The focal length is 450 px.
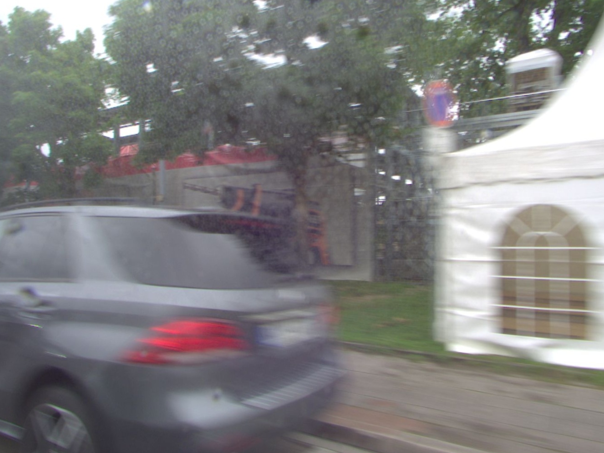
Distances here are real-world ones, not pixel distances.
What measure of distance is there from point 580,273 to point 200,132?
289 inches

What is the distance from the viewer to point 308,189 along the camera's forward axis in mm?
9871

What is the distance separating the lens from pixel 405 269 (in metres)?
11.0

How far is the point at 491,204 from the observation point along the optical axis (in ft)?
17.4

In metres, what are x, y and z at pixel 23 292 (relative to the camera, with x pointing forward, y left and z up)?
(2.59, 1.66, -0.38)

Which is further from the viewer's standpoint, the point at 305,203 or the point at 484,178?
the point at 305,203

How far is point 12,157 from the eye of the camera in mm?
12800

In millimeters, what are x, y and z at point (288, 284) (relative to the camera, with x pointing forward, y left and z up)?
(2699, 81, -340)

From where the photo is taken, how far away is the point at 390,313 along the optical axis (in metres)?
7.50

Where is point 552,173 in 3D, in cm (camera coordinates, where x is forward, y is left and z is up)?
(498, -272, 56)

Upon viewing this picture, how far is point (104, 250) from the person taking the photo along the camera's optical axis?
8.13 feet

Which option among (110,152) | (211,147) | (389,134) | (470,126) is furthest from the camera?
(110,152)

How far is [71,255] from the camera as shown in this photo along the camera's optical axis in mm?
2602

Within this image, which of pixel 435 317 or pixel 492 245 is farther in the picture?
pixel 435 317

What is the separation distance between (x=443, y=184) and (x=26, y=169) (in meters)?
12.0

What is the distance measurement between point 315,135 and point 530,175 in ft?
14.3

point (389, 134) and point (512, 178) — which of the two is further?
point (389, 134)

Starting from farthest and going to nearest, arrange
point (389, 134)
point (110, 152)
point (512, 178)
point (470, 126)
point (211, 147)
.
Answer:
point (110, 152) > point (470, 126) > point (389, 134) > point (211, 147) > point (512, 178)

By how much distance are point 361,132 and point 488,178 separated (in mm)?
5075

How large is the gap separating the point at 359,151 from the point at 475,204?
6.37 meters

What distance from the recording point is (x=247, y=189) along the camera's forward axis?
1339 cm

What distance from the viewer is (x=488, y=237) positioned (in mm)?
5313

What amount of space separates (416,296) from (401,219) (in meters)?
4.74
